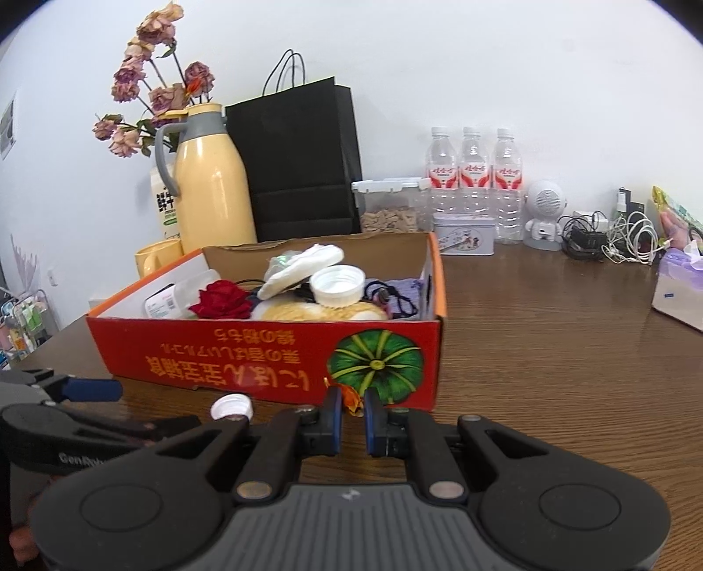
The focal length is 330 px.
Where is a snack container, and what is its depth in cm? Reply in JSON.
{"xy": [391, 204], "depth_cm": 50.8}
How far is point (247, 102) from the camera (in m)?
0.514
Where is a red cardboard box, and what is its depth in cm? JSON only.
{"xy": [264, 351], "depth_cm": 20.5}
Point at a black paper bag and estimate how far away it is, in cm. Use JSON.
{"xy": [299, 159], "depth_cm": 53.4}
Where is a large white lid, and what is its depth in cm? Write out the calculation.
Pixel: (336, 286)
Opposite edges: (313, 292), (365, 279)
Size in the image = sqrt((365 - 313)**2 + (292 - 279)**2) = 54 px
Real size ~ 3.9 cm
Distance from the camera = focal length * real size / size in the image = 330 * 3.9 / 54 = 23.8 cm
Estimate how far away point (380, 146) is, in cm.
58.7
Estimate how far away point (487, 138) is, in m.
0.521
